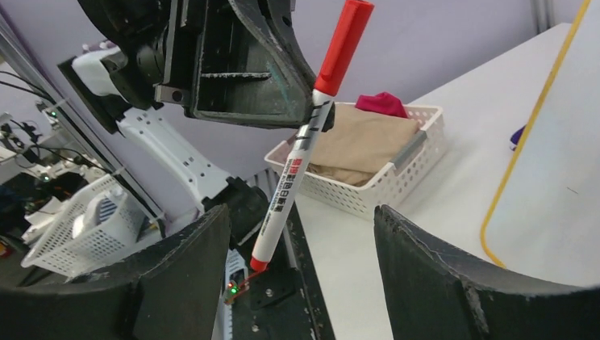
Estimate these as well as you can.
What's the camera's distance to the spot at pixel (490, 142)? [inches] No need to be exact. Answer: Roughly 22 inches
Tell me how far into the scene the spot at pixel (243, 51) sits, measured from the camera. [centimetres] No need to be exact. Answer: Roughly 20 centimetres
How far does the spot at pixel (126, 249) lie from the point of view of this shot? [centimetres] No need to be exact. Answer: Roughly 86 centimetres
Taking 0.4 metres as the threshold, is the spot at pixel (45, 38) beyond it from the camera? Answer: Yes
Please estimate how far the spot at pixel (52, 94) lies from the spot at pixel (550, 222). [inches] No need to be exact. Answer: Roughly 33 inches
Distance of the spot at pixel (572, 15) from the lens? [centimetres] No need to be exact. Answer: Roughly 74 centimetres
